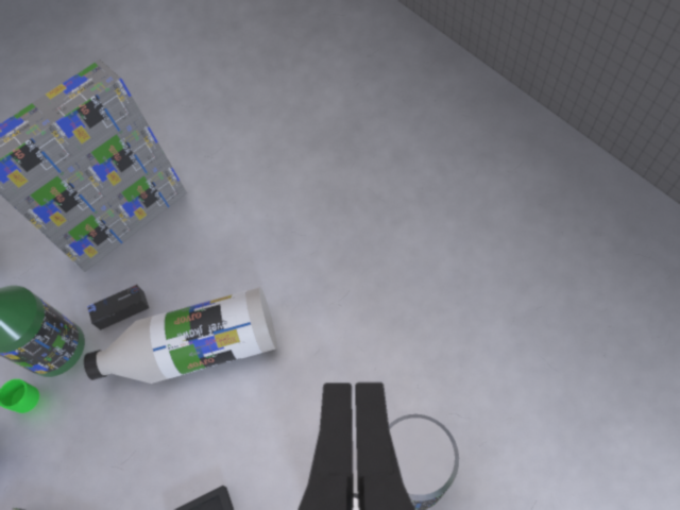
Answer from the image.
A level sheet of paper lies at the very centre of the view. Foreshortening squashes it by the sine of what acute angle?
61 degrees
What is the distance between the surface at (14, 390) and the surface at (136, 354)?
17.2 cm
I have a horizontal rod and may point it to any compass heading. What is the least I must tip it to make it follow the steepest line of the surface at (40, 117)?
0 degrees
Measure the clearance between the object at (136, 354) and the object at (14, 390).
7.4 cm
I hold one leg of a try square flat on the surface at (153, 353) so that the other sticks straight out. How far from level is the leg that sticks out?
59 degrees
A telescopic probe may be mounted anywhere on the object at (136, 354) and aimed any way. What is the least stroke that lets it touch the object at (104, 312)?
3.5 cm
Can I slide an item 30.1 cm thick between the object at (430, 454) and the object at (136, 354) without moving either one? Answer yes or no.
No
